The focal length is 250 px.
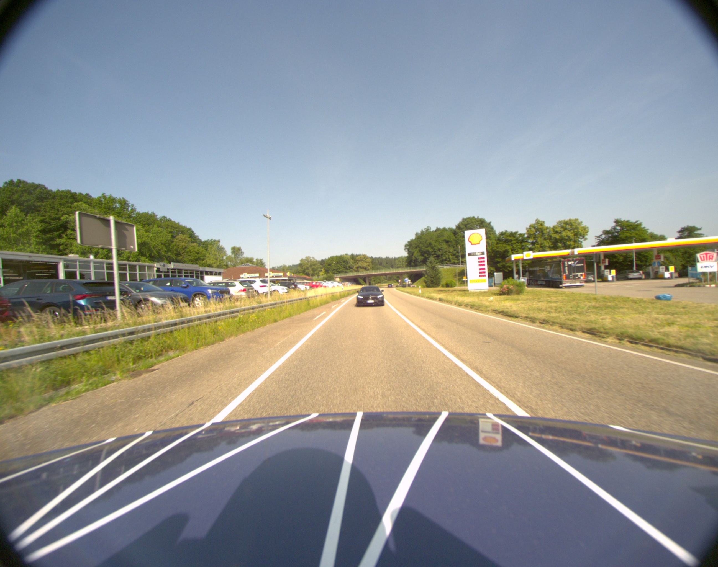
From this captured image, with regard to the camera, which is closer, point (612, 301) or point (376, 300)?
point (612, 301)

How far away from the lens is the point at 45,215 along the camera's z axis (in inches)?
2722

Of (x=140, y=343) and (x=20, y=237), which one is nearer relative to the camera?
(x=140, y=343)

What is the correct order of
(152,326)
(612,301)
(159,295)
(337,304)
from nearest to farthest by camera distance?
(152,326), (159,295), (612,301), (337,304)

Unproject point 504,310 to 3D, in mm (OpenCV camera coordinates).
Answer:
(6382, 1062, 11142)

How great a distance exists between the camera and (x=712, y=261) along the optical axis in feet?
67.1

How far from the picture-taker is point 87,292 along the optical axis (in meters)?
7.61

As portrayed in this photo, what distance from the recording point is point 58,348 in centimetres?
472

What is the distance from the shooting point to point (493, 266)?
217ft

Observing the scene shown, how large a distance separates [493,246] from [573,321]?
6597cm

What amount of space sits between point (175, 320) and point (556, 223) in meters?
77.4

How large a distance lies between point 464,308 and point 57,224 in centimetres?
10325

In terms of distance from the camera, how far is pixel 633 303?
10.2 metres

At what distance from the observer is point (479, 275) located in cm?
2820

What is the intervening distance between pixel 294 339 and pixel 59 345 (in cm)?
487

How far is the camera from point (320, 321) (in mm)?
11652

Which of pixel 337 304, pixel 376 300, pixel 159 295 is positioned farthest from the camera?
pixel 337 304

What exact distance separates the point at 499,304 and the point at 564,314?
12.8 ft

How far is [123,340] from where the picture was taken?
5.54 meters

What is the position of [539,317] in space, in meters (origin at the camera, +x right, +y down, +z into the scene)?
(6.48, 1.12, 9.13)

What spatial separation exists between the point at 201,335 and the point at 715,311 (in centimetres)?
1567

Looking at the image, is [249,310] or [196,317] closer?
[196,317]

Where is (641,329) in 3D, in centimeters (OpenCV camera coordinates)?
(701, 108, 630)
